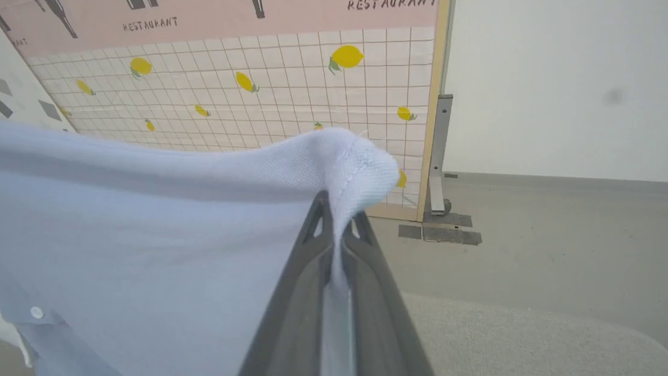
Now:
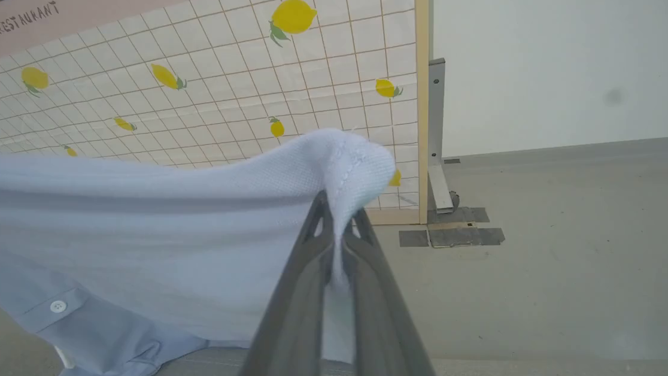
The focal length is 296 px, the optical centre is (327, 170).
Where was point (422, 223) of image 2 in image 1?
[419, 220]
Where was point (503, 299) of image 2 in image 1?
[471, 284]
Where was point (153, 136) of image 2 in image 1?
[221, 123]
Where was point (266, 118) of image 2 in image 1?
[312, 122]
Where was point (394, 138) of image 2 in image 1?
[406, 150]
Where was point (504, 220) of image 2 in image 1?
[485, 227]
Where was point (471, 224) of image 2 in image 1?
[458, 227]
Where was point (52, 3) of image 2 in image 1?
[174, 18]
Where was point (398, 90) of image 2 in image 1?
[413, 116]
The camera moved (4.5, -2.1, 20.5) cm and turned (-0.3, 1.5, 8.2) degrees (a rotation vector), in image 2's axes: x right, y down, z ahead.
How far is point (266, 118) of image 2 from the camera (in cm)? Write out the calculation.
Match in image 1: (312, 122)
Lens distortion: small
Without the rotation = (312, 122) rotated by (0.3, -1.5, -8.2) degrees = (297, 124)
Shift in x = 297 - 266 = 31 px
Pixels from centre = 297 - 327 = -30 px
Depth = (focal length * move right - pixels from centre * move ahead) / shift = (296 * 4.5 - (-30) * 20.5) / 31 = (1332 - (-615)) / 31 = 1947 / 31 = 62.8 cm
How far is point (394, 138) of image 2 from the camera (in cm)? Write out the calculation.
Match in image 1: (406, 150)
Lens distortion: small
Without the rotation = (406, 150) rotated by (0.3, -1.5, -8.2) degrees = (394, 138)
Shift in x = 394 - 394 = 0 px, too small to triangulate
Estimated depth ~ 61.5 cm
